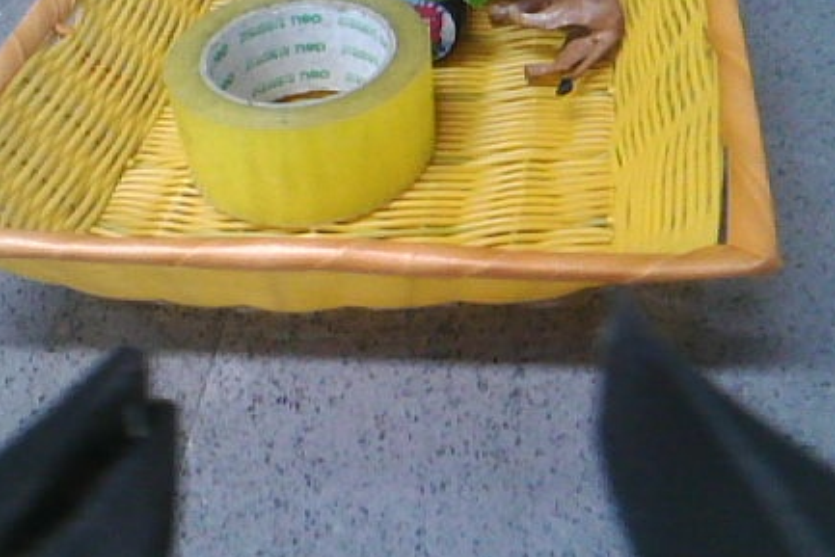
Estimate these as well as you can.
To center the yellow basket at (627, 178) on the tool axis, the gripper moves 9.9 centimeters right and 7.2 centimeters down.
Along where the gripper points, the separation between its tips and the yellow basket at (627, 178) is 24.9 centimeters.
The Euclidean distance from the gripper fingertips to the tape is 34.3 centimeters.
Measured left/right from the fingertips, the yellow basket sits 9.9 centimeters right.
